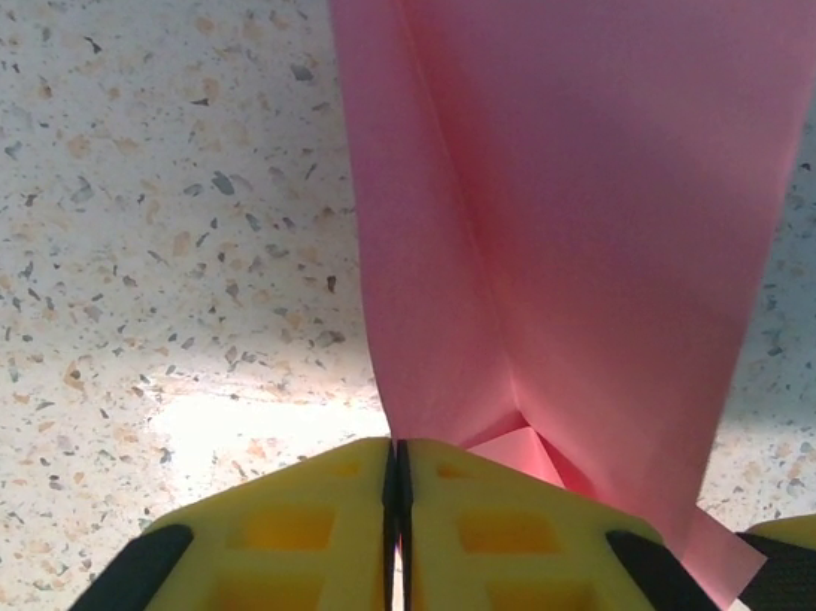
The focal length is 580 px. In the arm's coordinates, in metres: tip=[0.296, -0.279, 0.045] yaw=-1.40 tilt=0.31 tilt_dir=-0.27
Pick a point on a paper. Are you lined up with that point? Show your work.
Paper: at (578, 88)
Where the gripper would land: (379, 383)
Error right in the image: about 0.038 m
Error up in the image: about 0.061 m
Image right, in the arm's axes = (cos(yaw), sin(yaw)) = (cos(-1.40), sin(-1.40)) = (0.170, -0.985)
Image up, in the arm's axes = (-sin(yaw), cos(yaw)) = (0.985, 0.170)
Move = error right * image right + error up * image up = 0.038 * (0.170, -0.985) + 0.061 * (0.985, 0.170) = (0.067, -0.027) m
Goal = tip + move = (0.296, -0.279) + (0.067, -0.027) = (0.363, -0.306) m
Distance to move = sqrt(0.067^2 + (-0.027)^2) = 0.072 m
Lined up (within 0.02 m)? 0.072 >= 0.02, so no
